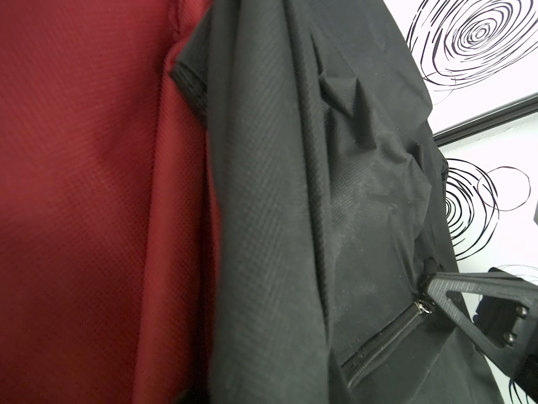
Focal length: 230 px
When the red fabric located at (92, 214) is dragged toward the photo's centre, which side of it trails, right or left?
left

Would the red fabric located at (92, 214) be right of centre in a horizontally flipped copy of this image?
yes

